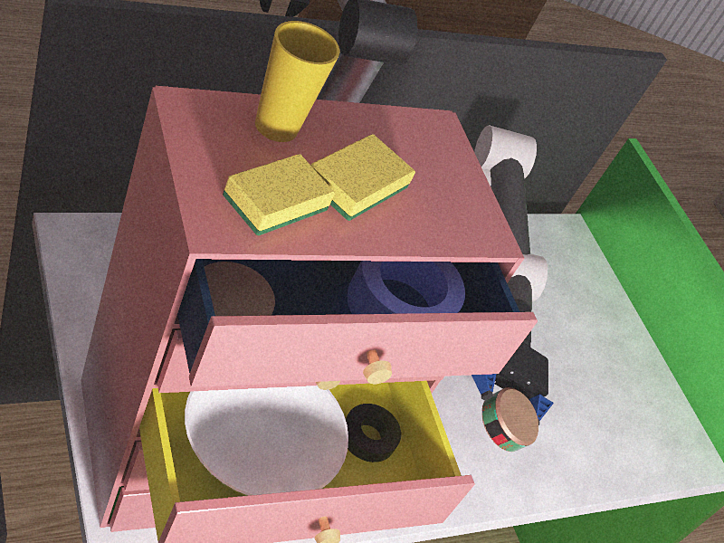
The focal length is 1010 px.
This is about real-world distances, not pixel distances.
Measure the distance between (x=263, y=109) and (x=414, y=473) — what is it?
47.6 cm

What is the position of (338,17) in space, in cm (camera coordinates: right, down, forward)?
(-5.7, -62.8, 249.4)

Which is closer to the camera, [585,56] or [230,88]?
[230,88]

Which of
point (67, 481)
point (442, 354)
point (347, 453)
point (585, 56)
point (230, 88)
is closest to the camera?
point (442, 354)

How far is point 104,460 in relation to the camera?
123.6cm

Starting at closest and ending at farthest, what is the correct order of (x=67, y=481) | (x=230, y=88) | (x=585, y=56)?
(x=230, y=88) → (x=585, y=56) → (x=67, y=481)

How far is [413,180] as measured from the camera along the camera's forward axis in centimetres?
106.7

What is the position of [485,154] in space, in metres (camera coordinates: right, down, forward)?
(0.199, -0.188, 1.620)

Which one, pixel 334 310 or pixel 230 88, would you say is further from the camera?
pixel 230 88

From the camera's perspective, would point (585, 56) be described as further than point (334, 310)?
Yes

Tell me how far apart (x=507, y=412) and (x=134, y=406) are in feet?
1.76

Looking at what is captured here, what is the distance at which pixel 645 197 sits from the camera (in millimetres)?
1860

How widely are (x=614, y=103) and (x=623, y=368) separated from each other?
1.631ft

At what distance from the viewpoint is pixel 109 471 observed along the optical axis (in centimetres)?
120.6

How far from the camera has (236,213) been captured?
0.95 m

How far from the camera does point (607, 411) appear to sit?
5.556ft

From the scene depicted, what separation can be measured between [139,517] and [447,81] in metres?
0.88

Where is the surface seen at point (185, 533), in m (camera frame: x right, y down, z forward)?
(-0.176, 0.262, 1.008)

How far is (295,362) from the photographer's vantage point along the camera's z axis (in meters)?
0.94

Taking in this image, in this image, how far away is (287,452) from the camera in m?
1.16

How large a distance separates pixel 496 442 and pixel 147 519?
47.5 centimetres

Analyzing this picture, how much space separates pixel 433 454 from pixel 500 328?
24.6cm

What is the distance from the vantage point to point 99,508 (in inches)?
49.84
